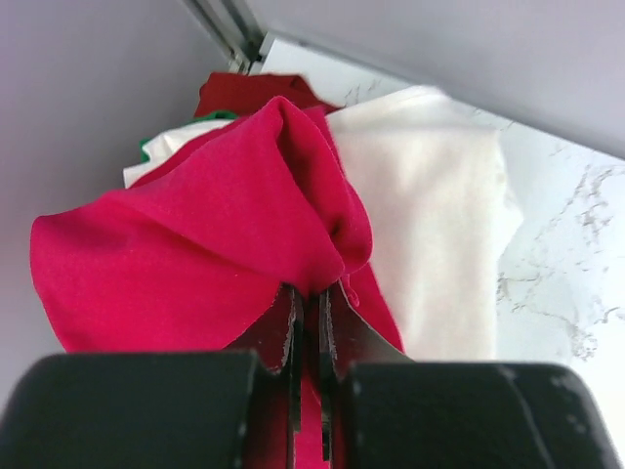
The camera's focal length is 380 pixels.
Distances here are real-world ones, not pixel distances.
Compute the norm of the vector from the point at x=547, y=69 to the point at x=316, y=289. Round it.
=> Around 21 cm.
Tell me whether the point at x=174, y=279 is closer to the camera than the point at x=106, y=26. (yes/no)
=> yes
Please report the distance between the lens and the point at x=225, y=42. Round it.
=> That's 34 cm.
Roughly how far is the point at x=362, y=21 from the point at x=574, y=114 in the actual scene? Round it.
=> 16 cm or so.
